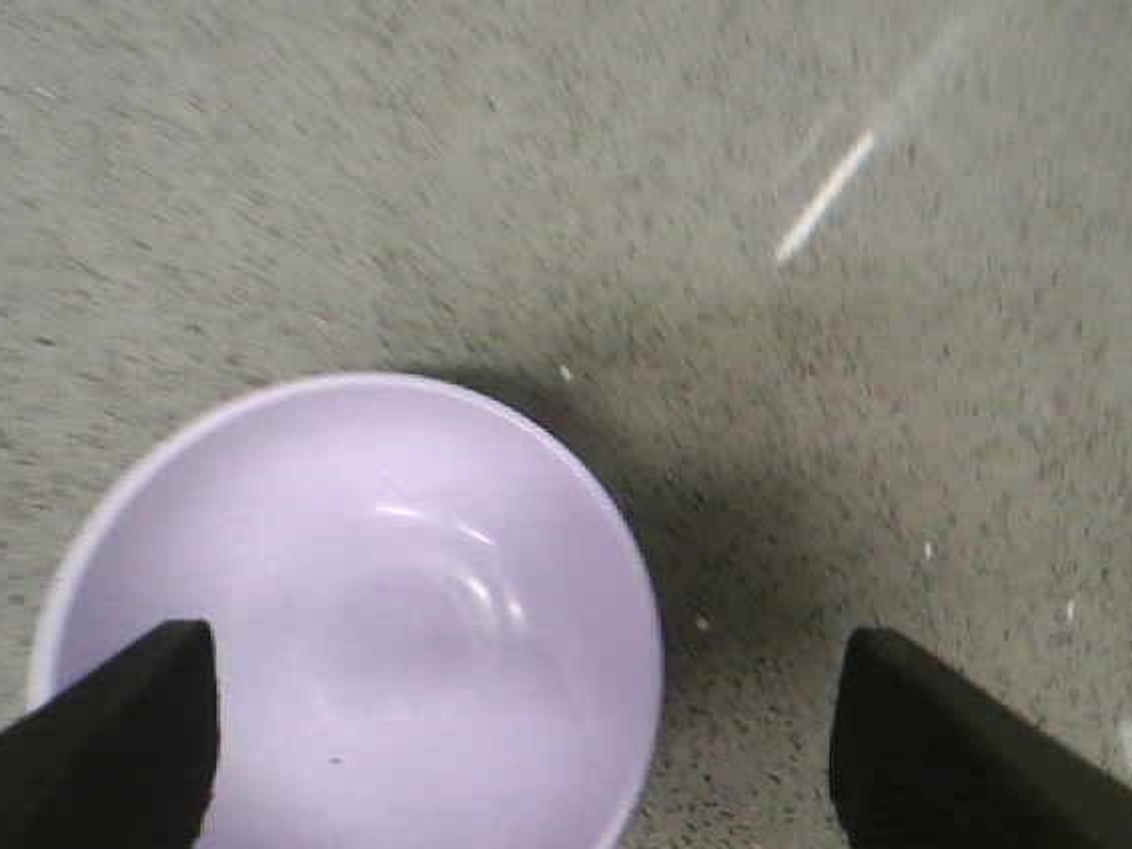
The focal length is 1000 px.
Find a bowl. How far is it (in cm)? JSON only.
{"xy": [419, 581], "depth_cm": 26.4}
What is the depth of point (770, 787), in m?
0.282
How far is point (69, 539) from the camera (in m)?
0.271
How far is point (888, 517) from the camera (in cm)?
30.4
